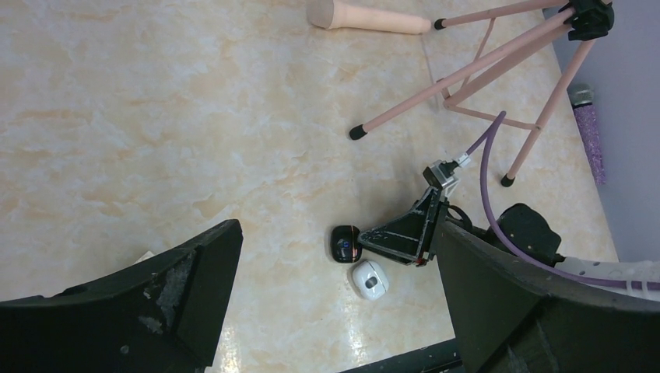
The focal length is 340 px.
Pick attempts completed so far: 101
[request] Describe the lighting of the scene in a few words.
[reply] Fairly even, soft lighting
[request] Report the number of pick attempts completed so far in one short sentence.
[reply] 101 pick attempts have been completed so far.
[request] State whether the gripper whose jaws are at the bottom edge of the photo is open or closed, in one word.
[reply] Open
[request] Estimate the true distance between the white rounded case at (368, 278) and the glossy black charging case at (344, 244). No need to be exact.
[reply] roughly 0.06 m
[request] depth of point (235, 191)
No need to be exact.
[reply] roughly 0.46 m
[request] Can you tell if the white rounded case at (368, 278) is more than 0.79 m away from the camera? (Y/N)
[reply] N
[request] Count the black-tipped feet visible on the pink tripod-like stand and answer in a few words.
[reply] Three feet
